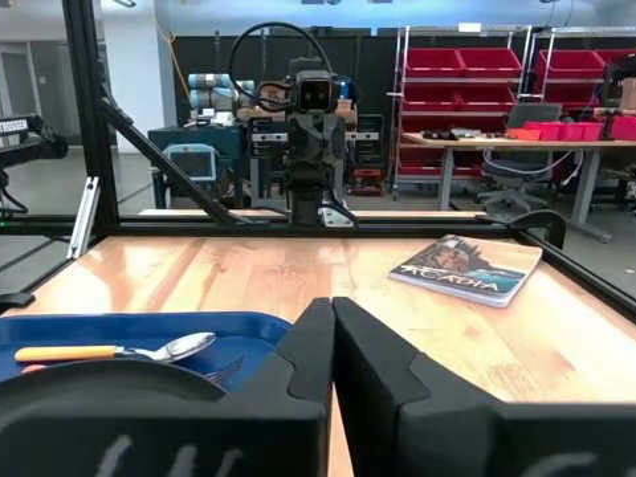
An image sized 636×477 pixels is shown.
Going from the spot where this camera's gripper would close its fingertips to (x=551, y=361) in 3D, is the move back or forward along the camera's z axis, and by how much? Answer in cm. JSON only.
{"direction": "forward", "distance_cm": 30.6}

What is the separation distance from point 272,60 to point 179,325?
4617 millimetres

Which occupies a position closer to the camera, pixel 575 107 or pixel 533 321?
pixel 533 321

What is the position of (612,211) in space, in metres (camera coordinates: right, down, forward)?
(2.720, -0.251, 4.182)

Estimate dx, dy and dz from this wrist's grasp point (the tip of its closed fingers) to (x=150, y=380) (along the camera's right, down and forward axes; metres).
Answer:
(-0.130, 0.089, 0.208)

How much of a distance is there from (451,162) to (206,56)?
281.2 cm

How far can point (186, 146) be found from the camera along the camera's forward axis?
261.1cm

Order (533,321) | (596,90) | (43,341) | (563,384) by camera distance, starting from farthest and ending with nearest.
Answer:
1. (596,90)
2. (533,321)
3. (43,341)
4. (563,384)

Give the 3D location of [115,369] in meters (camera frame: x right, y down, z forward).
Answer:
(-0.157, 0.101, 0.321)

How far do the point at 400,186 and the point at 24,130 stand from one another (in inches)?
160.57

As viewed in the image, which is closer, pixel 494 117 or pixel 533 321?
pixel 533 321

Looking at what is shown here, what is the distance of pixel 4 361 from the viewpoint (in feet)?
1.248

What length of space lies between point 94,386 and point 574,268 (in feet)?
1.942

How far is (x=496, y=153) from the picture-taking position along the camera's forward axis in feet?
12.695

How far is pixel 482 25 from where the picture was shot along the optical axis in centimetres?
425.8

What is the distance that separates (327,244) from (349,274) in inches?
5.12

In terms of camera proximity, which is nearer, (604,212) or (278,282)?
(278,282)

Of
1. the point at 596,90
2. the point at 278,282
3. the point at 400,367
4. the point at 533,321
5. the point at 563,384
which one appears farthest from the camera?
the point at 596,90

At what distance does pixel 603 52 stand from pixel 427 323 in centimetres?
465.2

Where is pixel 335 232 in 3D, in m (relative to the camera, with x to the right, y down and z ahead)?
(0.029, -0.010, 0.755)

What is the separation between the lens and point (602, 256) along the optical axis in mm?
3085

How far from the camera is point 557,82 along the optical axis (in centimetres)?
407.8

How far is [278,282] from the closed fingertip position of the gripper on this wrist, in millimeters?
467

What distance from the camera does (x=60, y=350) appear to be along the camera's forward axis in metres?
0.390

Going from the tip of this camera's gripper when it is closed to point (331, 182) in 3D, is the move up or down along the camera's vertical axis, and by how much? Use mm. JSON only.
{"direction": "up", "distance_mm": 117}

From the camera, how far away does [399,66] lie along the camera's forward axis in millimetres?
4334

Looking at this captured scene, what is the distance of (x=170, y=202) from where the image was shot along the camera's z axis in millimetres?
2869
